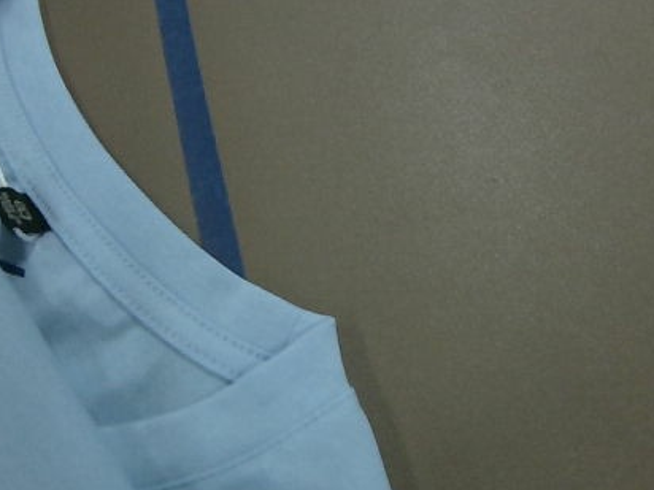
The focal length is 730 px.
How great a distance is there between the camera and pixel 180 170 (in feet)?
0.713

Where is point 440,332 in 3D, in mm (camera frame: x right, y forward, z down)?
(29, 188, 23)

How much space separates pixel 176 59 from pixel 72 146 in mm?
43

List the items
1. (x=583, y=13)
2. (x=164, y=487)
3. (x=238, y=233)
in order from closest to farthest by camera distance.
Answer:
(x=164, y=487) → (x=238, y=233) → (x=583, y=13)

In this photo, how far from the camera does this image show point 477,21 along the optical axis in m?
0.231

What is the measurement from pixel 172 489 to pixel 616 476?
0.105 meters

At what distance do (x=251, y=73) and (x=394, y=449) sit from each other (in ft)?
0.402

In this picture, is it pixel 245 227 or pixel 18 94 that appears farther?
pixel 18 94

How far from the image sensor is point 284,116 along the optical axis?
22.2 centimetres

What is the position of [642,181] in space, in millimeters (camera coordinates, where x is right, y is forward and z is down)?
(88, 201, -18)

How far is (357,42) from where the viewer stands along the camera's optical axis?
23.2 cm

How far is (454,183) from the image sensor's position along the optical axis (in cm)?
20.7

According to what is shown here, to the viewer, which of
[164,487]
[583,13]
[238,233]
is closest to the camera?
[164,487]

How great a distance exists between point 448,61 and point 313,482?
131 millimetres

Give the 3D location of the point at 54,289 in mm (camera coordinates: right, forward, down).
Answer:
(-74, 203, 12)

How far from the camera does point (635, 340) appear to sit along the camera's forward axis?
7.18 inches

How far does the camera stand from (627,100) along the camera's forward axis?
213 millimetres

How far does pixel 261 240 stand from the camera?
0.205 metres

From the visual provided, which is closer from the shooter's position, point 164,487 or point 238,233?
point 164,487

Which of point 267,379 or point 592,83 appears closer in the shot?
point 267,379

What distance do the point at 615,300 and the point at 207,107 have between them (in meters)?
0.131

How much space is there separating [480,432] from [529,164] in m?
0.078

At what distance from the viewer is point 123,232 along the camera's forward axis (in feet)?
0.685
